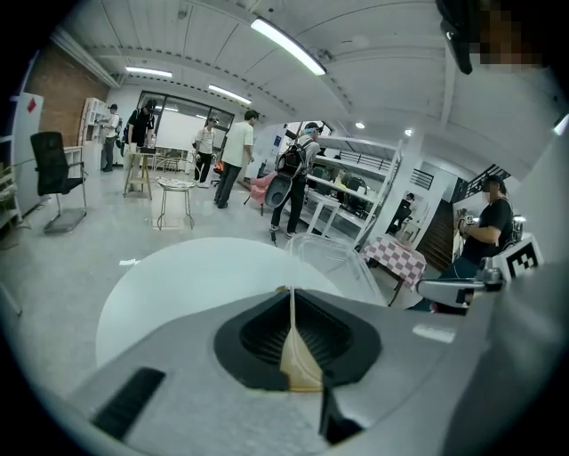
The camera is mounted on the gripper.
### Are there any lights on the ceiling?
Yes, several are lit

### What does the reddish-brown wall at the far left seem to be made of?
Brick

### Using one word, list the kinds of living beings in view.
People

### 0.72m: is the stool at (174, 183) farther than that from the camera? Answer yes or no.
yes

